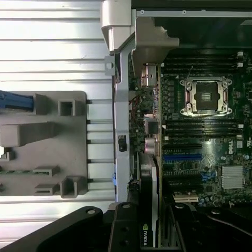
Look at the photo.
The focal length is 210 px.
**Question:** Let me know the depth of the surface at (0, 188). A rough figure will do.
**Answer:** 42 centimetres, roughly.

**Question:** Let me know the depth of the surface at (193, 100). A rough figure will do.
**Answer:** 39 centimetres, roughly.

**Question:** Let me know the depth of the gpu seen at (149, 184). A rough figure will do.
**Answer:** 13 centimetres, roughly.

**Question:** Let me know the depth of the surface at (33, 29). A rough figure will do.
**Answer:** 41 centimetres, roughly.

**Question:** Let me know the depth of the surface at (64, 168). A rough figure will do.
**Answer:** 42 centimetres, roughly.

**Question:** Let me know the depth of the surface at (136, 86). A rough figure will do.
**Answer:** 39 centimetres, roughly.

